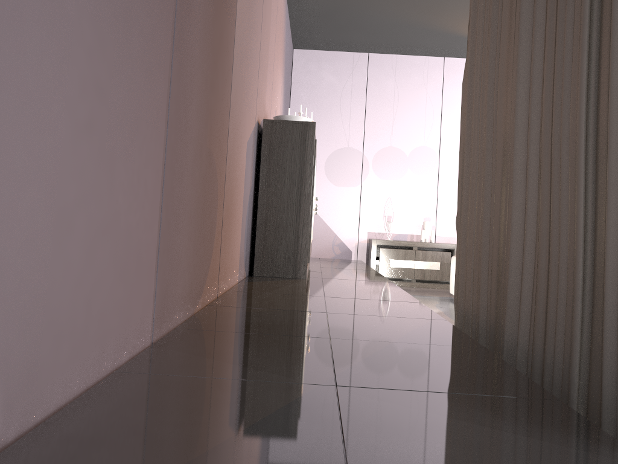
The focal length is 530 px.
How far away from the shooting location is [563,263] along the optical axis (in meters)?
1.56

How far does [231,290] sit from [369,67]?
5017 mm

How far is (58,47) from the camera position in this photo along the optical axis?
34.7 inches

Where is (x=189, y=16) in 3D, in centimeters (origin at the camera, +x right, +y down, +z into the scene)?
(-38, -60, 170)

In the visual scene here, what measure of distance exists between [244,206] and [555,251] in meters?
1.98

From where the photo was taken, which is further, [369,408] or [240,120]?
[240,120]

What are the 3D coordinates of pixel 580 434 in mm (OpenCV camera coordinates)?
(498, 419, 981)

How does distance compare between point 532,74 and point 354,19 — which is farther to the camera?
point 354,19

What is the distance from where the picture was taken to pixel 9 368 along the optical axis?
0.79 metres

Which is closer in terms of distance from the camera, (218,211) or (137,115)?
(137,115)

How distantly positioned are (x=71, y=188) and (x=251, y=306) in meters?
1.41

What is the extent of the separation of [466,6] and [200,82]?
4389 mm

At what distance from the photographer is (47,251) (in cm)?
88

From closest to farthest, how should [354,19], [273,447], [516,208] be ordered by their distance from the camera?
[273,447]
[516,208]
[354,19]

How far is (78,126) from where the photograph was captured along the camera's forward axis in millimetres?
966

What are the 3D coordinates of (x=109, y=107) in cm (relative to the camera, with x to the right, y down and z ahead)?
(-41, -20, 110)

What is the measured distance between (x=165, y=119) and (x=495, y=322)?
4.75 feet

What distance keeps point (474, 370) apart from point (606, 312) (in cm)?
35

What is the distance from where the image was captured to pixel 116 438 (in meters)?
0.84

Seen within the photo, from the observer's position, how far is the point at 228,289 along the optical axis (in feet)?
9.24

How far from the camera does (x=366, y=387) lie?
1192mm

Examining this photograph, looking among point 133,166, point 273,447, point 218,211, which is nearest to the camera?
point 273,447

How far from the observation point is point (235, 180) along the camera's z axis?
2845mm
